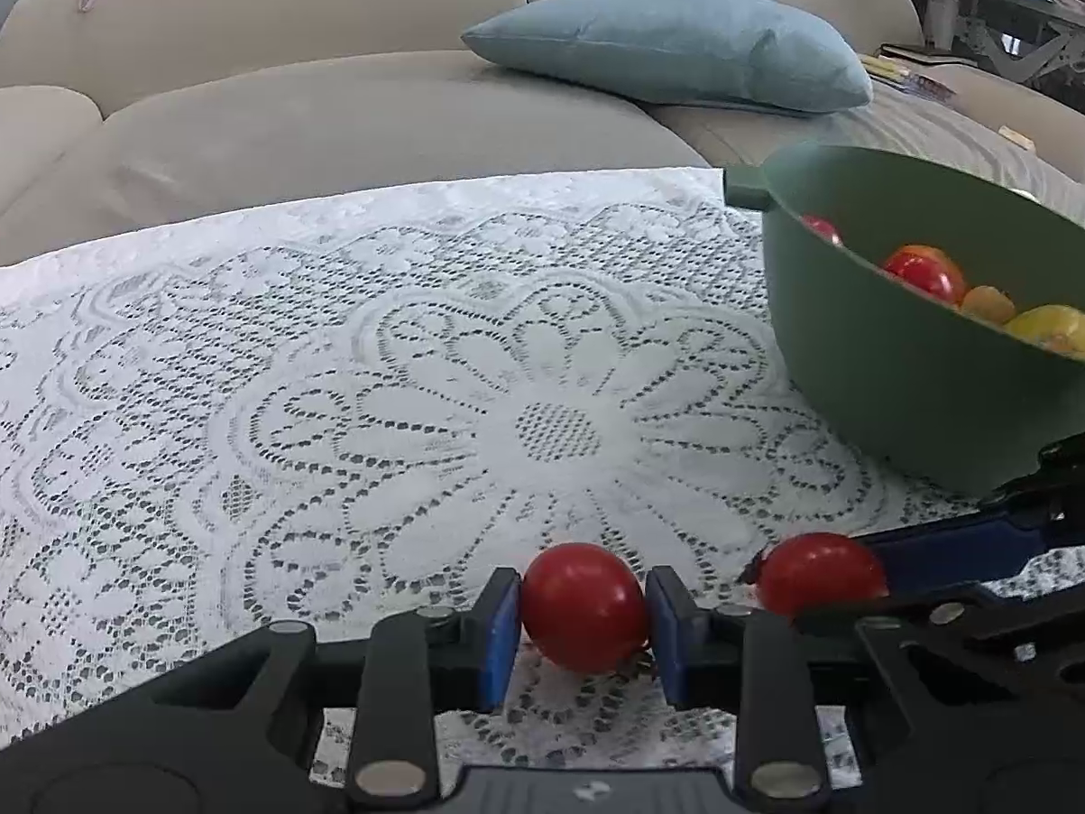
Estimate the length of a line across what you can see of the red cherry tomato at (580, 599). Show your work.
Real span ~ 3.0 cm
Edge pixels: (570, 543), (595, 674)
Span in the image = sqrt((595 - 570)**2 + (674 - 543)**2) = 133 px
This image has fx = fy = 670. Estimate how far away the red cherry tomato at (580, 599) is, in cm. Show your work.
Distance = focal length * real span / span in the image = 670 * 3.0 / 133 = 15.1 cm
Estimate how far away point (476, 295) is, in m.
0.31
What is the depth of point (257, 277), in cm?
31.9
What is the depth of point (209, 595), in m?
0.17
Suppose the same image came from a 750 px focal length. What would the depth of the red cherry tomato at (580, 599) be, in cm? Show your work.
Distance = focal length * real span / span in the image = 750 * 3.0 / 133 = 16.9 cm
